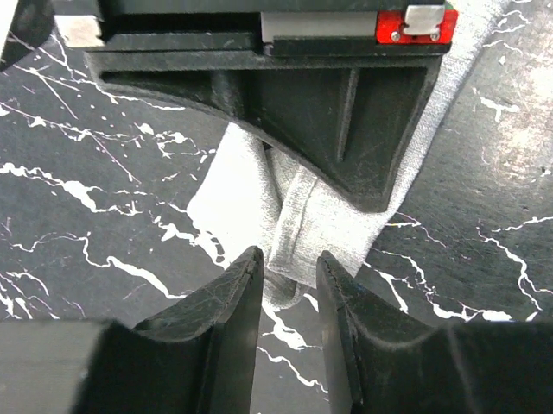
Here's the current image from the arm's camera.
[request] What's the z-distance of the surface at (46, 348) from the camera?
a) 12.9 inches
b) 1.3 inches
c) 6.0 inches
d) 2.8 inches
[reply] b
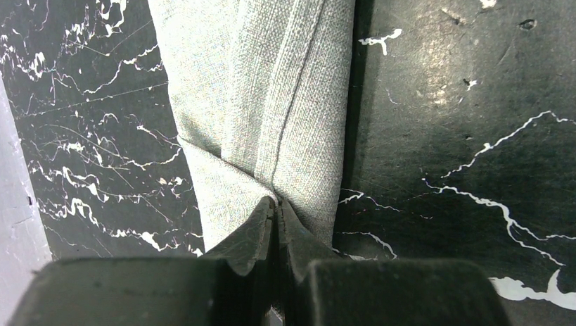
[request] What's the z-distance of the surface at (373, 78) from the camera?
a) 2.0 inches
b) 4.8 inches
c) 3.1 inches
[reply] b
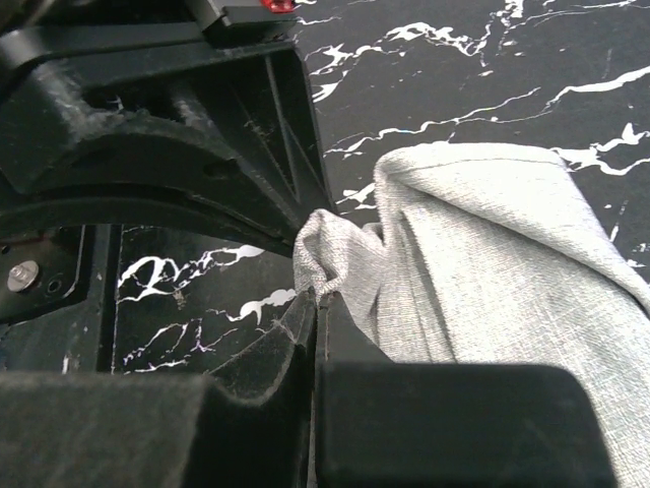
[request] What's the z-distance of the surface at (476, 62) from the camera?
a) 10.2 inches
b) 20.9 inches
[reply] a
